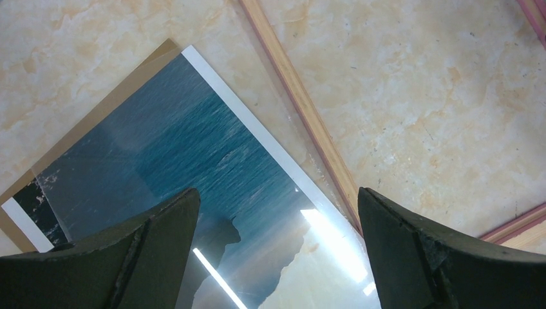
By how much should the gripper move forward to bring its tips level with the white strip at <35, 231>? In centimeters, please. A rough figure will do.

6

Relative to where the hand is now, is the white strip at <35, 231> left or right?

left

